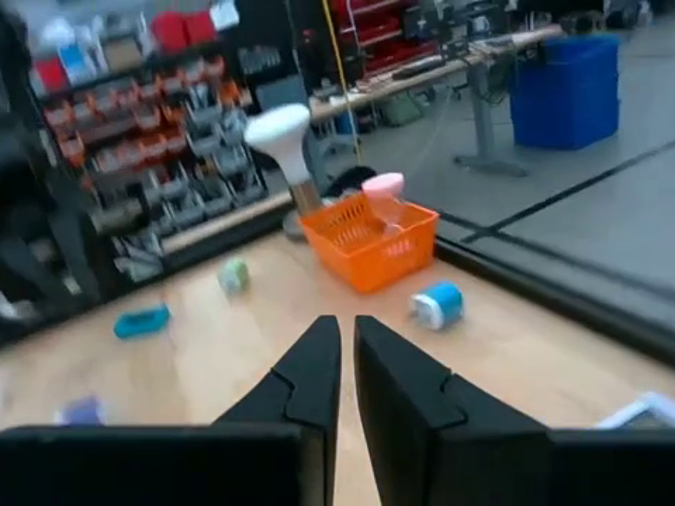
* **the spot at (170, 45) distance to camera (m):** 1.97
* **the spot at (26, 141) distance from lens (m):** 0.31
* **the spot at (73, 52) depth (m):** 1.86
* **the spot at (324, 170) distance from lens (m):** 2.76
